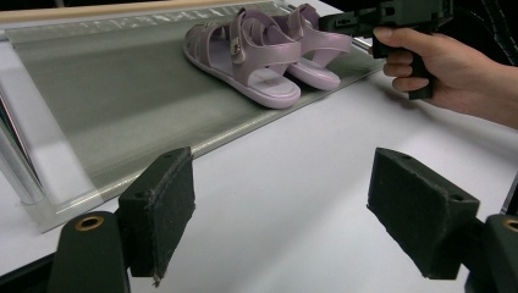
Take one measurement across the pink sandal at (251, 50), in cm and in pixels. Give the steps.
Physical size ≈ 8.3 cm
Opposite edges: (231, 85), (271, 18)
Size in the image = √((271 - 231)² + (85 - 18)²) = 78 px
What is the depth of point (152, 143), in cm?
21.8
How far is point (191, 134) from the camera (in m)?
0.232
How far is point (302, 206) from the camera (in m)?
0.203
